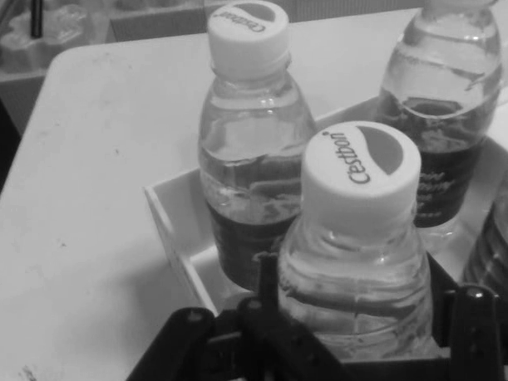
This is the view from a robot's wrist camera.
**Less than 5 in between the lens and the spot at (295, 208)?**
no

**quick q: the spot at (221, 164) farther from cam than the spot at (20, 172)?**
no

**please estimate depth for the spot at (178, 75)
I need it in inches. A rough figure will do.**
Approximately 20 in.

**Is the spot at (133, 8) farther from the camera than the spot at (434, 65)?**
yes

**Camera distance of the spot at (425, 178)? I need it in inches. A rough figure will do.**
Its depth is about 11 in.

